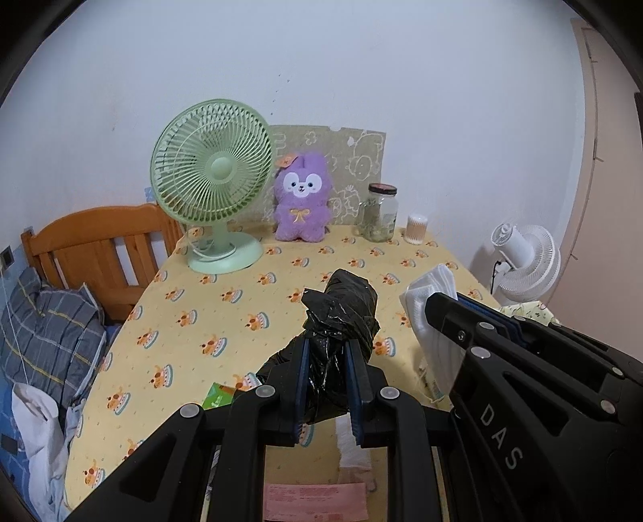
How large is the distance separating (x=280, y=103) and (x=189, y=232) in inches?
16.68

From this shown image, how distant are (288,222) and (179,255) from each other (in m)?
0.273

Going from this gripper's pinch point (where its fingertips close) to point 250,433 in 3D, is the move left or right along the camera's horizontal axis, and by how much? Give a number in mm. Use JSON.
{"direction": "left", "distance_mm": 19}

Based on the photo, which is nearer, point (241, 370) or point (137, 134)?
point (241, 370)

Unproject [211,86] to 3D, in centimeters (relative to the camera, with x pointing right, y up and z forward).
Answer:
(-28.4, 48.8, 42.9)

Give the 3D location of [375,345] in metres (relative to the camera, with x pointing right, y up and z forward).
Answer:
(0.070, -0.088, 0.328)

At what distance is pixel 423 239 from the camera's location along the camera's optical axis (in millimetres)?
654

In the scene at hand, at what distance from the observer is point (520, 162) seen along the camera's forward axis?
62.0 cm

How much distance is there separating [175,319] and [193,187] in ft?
0.684

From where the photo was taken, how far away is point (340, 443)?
7.86 inches

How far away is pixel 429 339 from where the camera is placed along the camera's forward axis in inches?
4.96

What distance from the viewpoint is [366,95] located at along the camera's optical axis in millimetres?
500

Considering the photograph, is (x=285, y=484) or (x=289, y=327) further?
(x=289, y=327)

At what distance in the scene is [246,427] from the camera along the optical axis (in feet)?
0.188

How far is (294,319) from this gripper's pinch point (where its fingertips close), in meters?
0.241

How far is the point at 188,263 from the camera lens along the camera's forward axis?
47.7 centimetres

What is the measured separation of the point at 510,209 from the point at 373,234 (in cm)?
62.8

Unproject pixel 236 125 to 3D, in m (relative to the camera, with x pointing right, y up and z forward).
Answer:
(-0.135, 0.241, 0.310)

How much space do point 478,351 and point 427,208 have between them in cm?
73.4

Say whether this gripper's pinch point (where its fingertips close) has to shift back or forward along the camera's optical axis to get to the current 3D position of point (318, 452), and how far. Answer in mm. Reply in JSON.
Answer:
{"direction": "forward", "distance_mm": 71}

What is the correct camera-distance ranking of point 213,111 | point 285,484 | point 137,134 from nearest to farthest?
point 285,484
point 213,111
point 137,134

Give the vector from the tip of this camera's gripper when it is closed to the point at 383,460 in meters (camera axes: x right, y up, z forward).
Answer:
(0.059, -0.143, 0.062)

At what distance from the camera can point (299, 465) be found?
0.188m

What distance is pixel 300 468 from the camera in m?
0.185

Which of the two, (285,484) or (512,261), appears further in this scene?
(512,261)

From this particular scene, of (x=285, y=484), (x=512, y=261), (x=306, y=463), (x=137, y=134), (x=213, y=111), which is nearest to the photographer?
(x=285, y=484)

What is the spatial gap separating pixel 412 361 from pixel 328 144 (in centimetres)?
54.0
